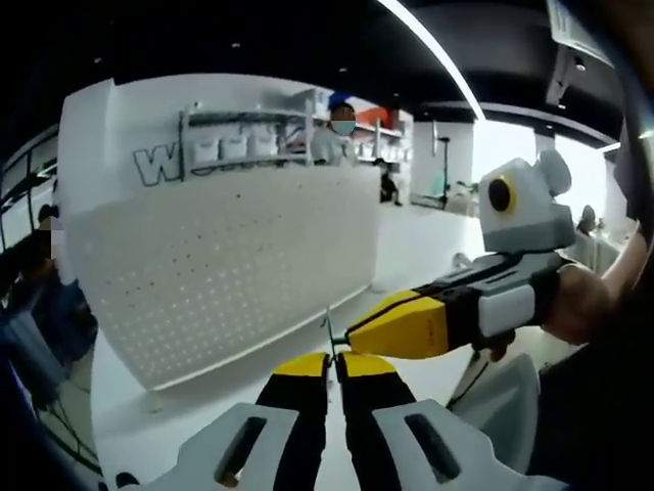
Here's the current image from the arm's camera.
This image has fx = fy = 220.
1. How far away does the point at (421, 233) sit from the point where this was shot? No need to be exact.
Close to 1.18 metres.
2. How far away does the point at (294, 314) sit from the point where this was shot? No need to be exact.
Close to 0.50 metres.
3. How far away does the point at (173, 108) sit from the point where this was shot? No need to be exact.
Close to 1.65 metres.
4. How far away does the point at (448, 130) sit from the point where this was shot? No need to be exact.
Close to 4.34 metres.
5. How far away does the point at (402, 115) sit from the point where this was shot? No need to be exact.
Close to 4.26 metres.
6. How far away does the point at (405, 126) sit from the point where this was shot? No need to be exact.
Close to 4.37 metres.
